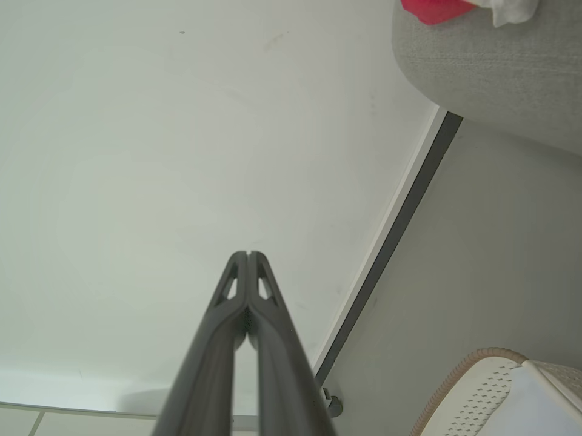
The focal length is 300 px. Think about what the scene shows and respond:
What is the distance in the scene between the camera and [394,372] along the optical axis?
741 millimetres

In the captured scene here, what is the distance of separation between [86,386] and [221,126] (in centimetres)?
96.9

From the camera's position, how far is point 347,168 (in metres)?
0.681

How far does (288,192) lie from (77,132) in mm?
453

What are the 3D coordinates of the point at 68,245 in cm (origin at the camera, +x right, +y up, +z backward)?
(-54.1, -6.4, -64.8)

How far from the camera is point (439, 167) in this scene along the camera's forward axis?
74.1 centimetres

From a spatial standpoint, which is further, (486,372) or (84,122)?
(84,122)

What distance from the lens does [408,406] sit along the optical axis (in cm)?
67.5

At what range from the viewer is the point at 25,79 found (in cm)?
49.5

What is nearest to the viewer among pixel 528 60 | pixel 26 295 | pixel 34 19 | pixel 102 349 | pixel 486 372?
pixel 528 60

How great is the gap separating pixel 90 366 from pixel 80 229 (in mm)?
511

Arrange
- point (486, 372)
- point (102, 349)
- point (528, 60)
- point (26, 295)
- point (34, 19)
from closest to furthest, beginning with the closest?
1. point (528, 60)
2. point (486, 372)
3. point (34, 19)
4. point (26, 295)
5. point (102, 349)

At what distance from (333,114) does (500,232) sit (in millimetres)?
377

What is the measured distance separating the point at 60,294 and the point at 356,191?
2.651 ft

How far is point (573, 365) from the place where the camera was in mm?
418

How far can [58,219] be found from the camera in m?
0.617

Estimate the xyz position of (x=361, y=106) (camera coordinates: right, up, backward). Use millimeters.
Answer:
(135, 221, -629)

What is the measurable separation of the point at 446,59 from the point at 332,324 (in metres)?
0.763

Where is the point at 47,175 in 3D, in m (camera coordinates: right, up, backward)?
(-0.522, 0.095, -0.573)

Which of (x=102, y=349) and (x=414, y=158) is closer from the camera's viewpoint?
(x=414, y=158)

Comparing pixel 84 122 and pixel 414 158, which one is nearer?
pixel 84 122

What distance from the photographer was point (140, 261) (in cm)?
70.0

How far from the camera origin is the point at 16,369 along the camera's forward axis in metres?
0.788
